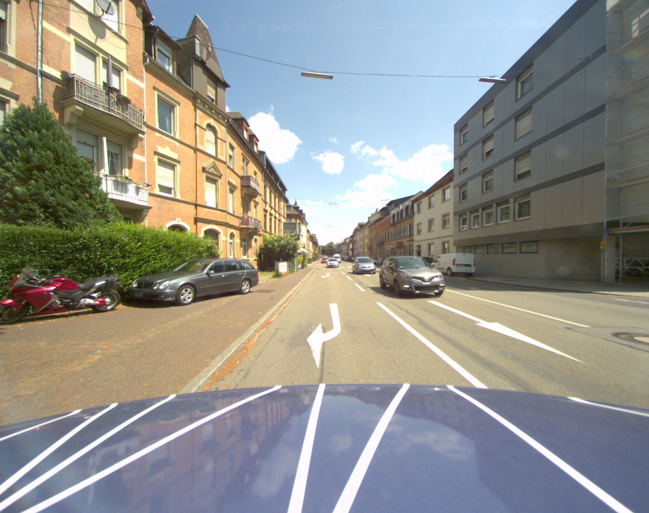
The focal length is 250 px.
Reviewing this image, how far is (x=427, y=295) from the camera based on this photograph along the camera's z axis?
10050 mm

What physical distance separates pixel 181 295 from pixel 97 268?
2273 mm

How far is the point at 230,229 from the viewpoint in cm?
1852

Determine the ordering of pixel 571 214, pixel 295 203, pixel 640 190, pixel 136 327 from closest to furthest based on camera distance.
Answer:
pixel 136 327 < pixel 640 190 < pixel 571 214 < pixel 295 203

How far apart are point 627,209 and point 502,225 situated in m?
7.23

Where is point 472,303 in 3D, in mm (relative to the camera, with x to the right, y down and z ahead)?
(4997, 1580, 8428)

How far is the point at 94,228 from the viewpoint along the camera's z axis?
7215 mm

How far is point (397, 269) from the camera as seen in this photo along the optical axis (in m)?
10.3

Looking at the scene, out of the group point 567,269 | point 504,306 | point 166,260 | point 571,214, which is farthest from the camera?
point 567,269

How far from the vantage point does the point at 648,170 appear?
10672mm

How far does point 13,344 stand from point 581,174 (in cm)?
2131

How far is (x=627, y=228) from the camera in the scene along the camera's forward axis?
38.5 feet

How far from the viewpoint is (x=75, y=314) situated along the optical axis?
235 inches

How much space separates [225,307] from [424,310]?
6.26m

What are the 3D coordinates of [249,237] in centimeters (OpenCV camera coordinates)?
(-689, -167, 2262)

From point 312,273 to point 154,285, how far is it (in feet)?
65.1

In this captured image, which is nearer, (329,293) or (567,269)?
(329,293)

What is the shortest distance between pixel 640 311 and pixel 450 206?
71.3 feet

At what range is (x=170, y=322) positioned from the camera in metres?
6.13

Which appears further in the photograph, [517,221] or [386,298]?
[517,221]

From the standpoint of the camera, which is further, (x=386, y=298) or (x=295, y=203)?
(x=295, y=203)

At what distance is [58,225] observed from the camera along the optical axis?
653cm

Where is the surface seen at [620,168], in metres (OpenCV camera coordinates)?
(13.28, -3.95, 11.33)
